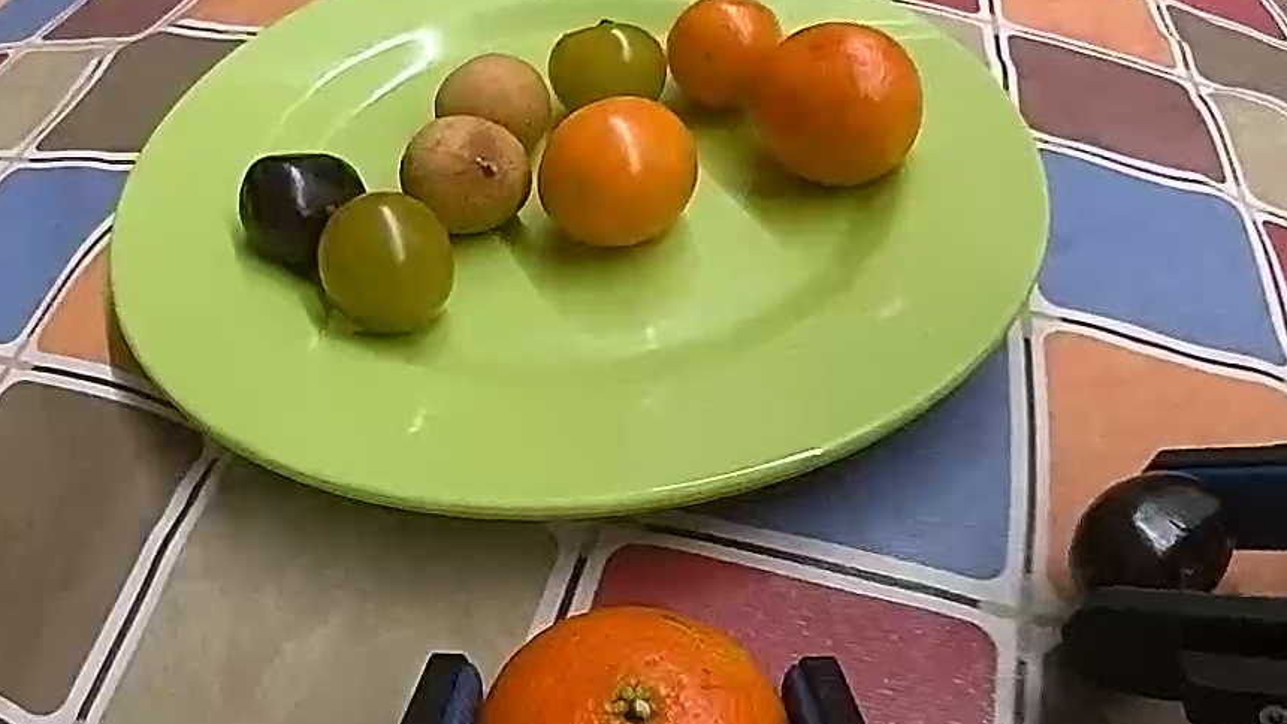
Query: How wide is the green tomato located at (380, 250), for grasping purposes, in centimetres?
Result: 2.6
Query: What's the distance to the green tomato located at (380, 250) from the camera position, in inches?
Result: 6.5
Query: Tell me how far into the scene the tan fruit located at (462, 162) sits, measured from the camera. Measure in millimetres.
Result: 183
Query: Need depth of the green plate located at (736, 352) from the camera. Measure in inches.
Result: 6.6
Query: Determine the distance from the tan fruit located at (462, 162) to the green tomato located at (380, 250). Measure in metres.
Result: 0.030
